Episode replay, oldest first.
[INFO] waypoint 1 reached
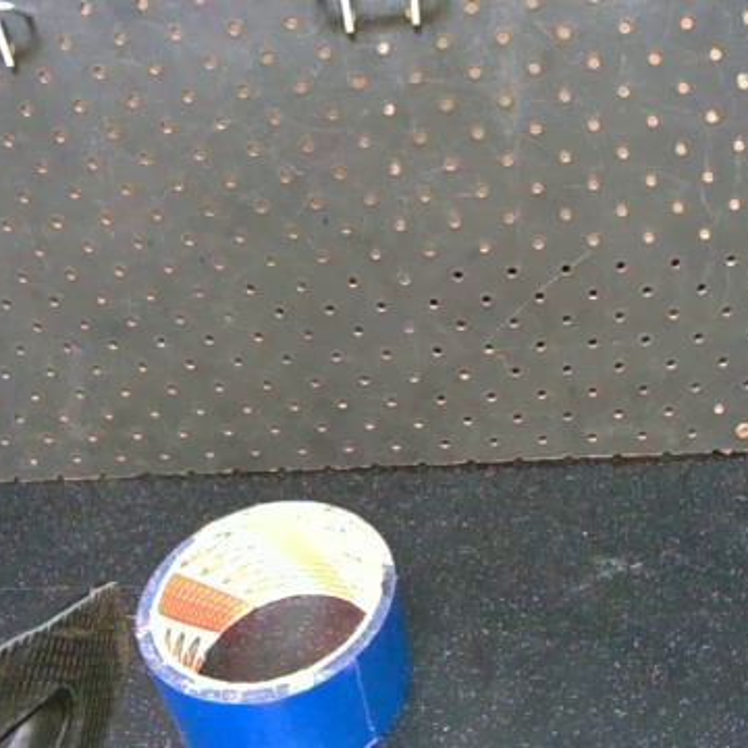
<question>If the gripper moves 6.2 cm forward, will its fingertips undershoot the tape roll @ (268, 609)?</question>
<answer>yes</answer>
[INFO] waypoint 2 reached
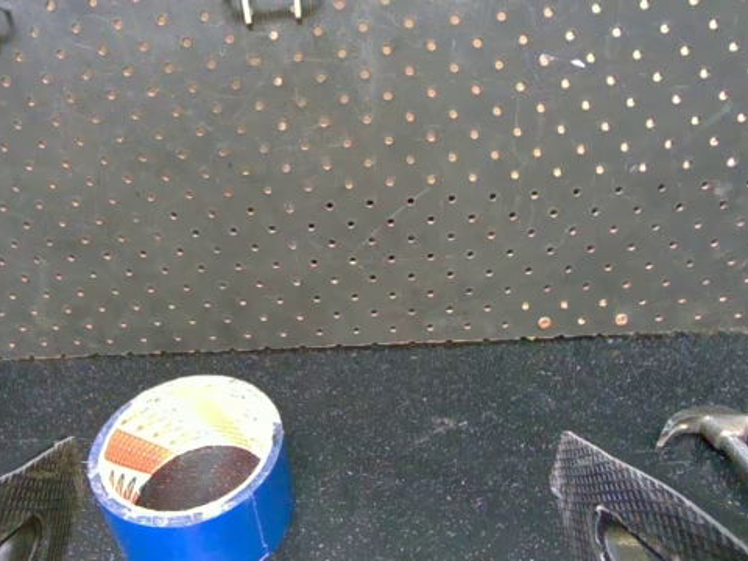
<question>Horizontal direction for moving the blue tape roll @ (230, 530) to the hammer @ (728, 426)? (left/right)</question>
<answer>right</answer>
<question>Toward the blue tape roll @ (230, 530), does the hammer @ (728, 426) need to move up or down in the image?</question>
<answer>down</answer>
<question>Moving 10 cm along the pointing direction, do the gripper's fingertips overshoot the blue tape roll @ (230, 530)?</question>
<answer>yes</answer>
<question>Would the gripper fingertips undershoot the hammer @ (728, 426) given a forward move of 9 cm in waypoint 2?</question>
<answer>yes</answer>
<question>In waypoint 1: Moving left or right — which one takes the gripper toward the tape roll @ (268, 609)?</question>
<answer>left</answer>
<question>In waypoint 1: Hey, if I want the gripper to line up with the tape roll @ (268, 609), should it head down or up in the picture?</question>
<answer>down</answer>
